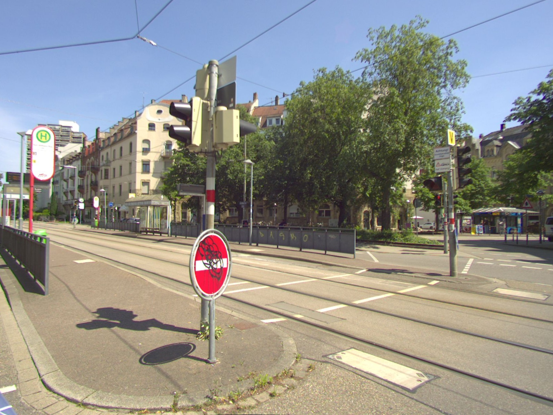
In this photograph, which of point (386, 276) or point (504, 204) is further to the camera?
point (504, 204)

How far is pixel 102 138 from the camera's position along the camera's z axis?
7378 centimetres

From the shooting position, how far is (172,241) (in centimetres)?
2308

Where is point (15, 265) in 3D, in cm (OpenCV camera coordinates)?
(-747, 160, 932)

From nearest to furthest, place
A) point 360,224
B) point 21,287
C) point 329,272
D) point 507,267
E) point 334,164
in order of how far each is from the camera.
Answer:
point 21,287 < point 329,272 < point 507,267 < point 334,164 < point 360,224

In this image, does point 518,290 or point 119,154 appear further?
point 119,154

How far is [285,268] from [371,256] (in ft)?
26.4

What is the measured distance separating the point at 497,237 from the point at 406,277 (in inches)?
1609

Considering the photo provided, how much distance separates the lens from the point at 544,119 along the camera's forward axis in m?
23.4

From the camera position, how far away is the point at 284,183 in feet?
87.1

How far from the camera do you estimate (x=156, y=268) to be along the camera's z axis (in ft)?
37.3

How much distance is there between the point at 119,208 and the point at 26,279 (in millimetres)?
58013

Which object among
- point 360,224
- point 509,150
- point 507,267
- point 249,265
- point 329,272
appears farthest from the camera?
point 509,150

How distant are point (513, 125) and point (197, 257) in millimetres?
23185

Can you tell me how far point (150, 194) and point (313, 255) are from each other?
4774cm

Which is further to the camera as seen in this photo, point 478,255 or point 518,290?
point 478,255

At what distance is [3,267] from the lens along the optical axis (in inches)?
403

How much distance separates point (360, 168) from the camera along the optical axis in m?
18.3

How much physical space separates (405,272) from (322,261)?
293 cm

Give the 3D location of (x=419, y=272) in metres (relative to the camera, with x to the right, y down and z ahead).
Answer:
(4.61, 2.05, 11.60)

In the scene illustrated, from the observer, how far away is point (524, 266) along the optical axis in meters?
14.4

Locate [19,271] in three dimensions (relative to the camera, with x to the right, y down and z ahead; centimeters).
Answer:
(-735, 179, 934)

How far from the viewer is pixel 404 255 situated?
19.0 m
